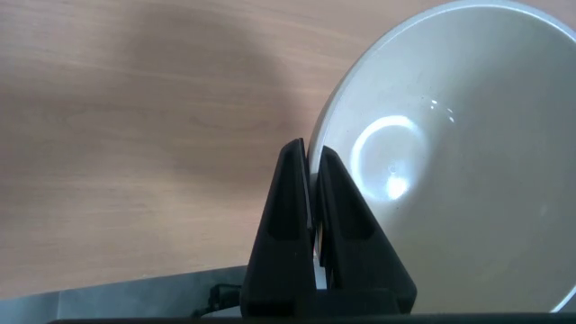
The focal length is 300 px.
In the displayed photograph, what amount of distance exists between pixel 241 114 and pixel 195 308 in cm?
82.5

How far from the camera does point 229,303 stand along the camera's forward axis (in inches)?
28.77

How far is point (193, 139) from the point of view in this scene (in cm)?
26.1

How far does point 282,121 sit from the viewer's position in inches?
11.60

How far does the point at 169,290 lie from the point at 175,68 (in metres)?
0.82

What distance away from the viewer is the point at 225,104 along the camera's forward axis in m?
0.28

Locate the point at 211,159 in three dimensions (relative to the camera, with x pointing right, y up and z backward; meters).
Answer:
(-0.069, 0.006, -0.262)

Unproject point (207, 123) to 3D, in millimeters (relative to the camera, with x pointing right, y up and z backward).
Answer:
(-75, 39, -269)

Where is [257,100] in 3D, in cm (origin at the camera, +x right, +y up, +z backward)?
(-3.0, 6.5, -28.9)

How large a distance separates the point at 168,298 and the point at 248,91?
2.699 feet

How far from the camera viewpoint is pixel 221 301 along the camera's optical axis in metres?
0.73

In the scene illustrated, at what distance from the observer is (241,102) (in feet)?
0.93

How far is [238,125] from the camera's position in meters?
0.28

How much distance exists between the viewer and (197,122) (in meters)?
0.27

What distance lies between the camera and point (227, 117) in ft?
0.91

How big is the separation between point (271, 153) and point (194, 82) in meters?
0.10

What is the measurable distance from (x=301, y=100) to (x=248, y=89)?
0.06 m
